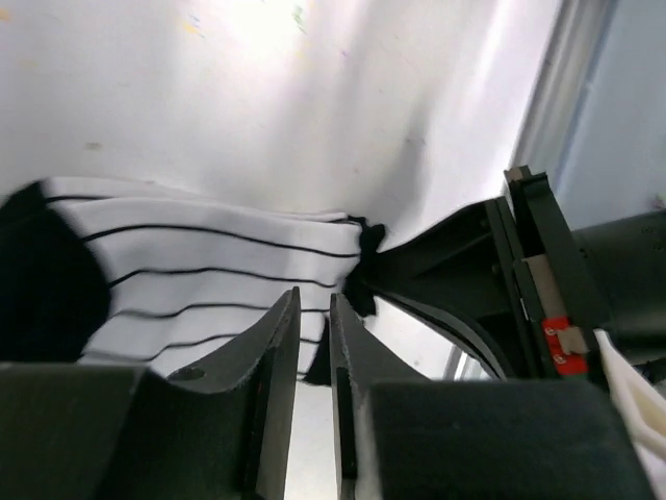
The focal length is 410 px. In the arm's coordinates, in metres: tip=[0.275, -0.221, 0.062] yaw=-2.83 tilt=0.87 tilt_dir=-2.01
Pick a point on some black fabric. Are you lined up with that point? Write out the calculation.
Black fabric: pixel (54, 291)
Going straight down, the gripper lands at: (245, 264)
Gap right in the picture ~ -0.076 m
Gap up in the picture ~ 0.006 m (as if seen from straight overhead; perspective puts the point's pixel below the landing spot)
Picture right, in the arm's axes = (cos(yaw), sin(yaw)) = (cos(-2.83), sin(-2.83)) = (-0.952, -0.307)
Picture up, in the arm's axes = (-sin(yaw), cos(yaw)) = (0.307, -0.952)
Move = gap right * picture right + gap up * picture up = -0.076 * (-0.952, -0.307) + 0.006 * (0.307, -0.952) = (0.074, 0.018) m
New position = tip + move = (0.275, -0.221) + (0.074, 0.018) = (0.349, -0.203) m
Distance to move = sqrt(0.074**2 + 0.018**2) = 0.076 m
Lined up (within 0.02 m)? 0.076 >= 0.02, so no
